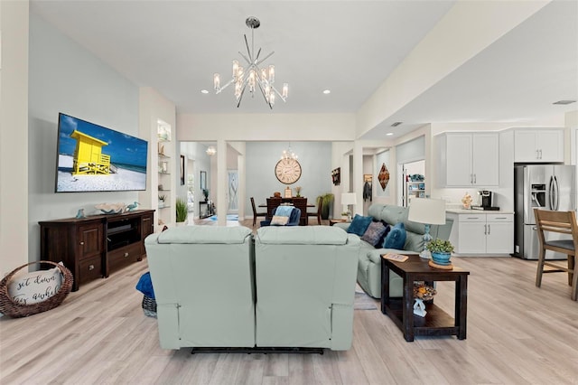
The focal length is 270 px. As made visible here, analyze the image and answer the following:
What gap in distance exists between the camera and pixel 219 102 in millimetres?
5941

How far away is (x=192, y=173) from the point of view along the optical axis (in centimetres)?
1091

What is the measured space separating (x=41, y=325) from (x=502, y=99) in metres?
5.95

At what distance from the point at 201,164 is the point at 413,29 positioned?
33.3 feet

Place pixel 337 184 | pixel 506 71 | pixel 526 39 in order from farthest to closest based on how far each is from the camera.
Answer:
pixel 337 184
pixel 506 71
pixel 526 39

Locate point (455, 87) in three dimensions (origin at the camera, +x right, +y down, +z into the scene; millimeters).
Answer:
(2028, -1281, 3332)

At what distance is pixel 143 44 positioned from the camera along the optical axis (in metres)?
3.64

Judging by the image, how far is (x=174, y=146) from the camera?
6.24m

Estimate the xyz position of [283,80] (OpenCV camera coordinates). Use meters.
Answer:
(-0.10, -1.94, 4.77)

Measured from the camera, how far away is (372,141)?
7.19 metres

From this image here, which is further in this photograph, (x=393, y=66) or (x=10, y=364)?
(x=393, y=66)

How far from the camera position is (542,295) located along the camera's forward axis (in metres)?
3.15

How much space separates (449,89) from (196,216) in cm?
981

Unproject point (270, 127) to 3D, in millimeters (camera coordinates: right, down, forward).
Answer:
(-458, -1599, 6777)

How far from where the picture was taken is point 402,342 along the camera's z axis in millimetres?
2195

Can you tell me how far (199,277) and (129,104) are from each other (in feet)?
14.4

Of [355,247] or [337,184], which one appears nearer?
[355,247]

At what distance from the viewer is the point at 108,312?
273cm

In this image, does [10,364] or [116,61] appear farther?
[116,61]

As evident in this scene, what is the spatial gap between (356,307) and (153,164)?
4546 mm

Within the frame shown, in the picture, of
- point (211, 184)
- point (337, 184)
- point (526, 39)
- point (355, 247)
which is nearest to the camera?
point (355, 247)

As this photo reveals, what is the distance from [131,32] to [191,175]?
7.85 meters

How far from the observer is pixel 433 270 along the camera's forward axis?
222 centimetres
